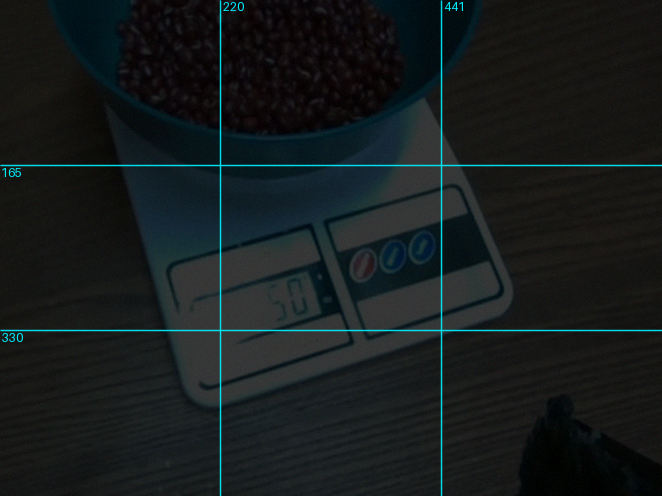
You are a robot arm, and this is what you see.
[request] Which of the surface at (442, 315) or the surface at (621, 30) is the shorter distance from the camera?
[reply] surface at (442, 315)
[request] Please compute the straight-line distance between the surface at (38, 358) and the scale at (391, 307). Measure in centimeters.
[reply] 15.6
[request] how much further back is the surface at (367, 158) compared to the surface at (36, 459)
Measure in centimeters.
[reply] 5.4
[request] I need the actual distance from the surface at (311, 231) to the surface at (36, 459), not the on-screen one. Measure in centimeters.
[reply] 15.1
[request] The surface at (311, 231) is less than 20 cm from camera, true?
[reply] no
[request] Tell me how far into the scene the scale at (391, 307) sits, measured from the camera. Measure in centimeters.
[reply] 28.4
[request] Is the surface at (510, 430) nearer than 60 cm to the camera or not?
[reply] yes
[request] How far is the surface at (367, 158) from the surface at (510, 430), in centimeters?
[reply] 13.4
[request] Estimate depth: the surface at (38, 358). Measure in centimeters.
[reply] 26.3
